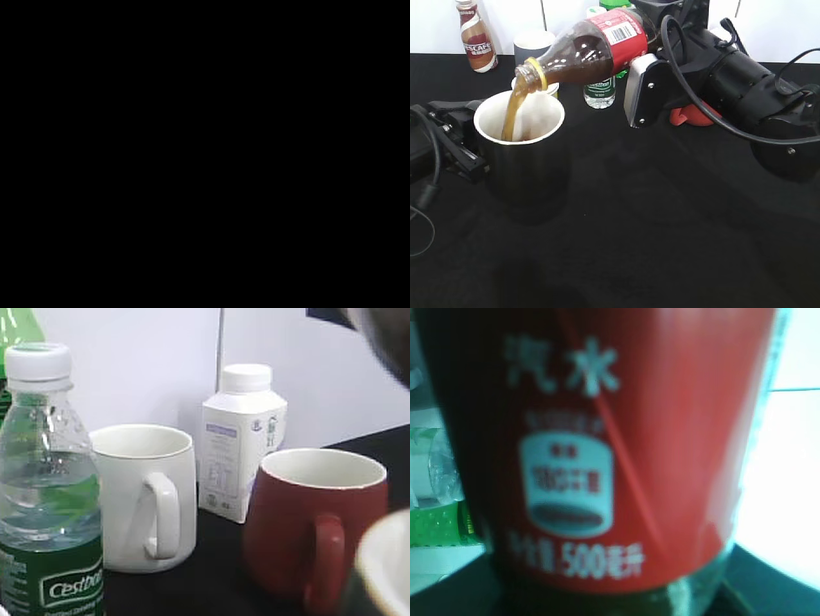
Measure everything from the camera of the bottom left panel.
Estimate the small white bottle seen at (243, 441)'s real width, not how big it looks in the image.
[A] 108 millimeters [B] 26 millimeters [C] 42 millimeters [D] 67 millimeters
D
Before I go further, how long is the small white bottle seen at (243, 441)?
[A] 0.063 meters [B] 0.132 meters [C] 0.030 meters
B
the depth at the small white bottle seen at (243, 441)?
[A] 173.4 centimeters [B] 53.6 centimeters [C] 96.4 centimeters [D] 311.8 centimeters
B
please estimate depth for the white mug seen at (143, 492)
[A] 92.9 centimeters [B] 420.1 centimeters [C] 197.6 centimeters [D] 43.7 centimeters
D
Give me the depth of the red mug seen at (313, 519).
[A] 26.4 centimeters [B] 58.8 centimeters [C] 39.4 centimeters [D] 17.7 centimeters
C
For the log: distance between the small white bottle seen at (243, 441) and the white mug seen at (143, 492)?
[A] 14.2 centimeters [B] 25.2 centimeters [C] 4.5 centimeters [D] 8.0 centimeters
A
